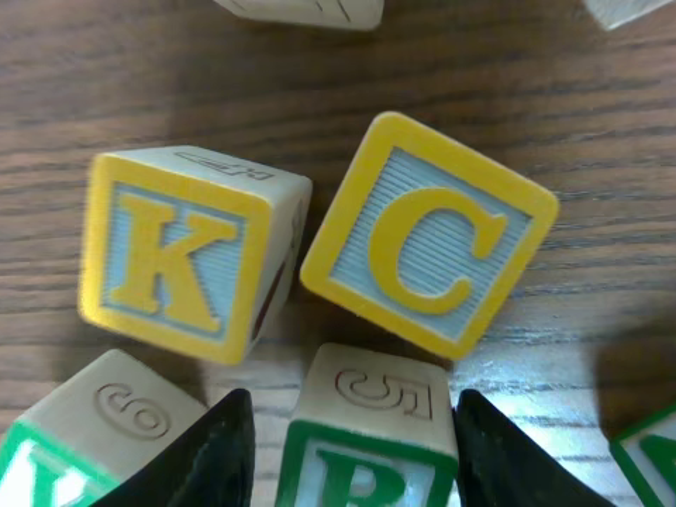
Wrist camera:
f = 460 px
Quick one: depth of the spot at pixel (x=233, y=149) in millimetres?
The spot at pixel (x=233, y=149) sits about 99 millimeters away.
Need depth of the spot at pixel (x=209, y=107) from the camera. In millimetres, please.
I'd estimate 98 millimeters.
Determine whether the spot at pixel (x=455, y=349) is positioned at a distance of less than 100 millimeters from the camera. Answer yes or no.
Yes.
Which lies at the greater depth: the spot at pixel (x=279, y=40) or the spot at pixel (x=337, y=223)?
That would be the spot at pixel (x=279, y=40).
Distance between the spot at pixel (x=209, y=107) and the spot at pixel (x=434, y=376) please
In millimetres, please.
About 76 millimeters, straight-line.
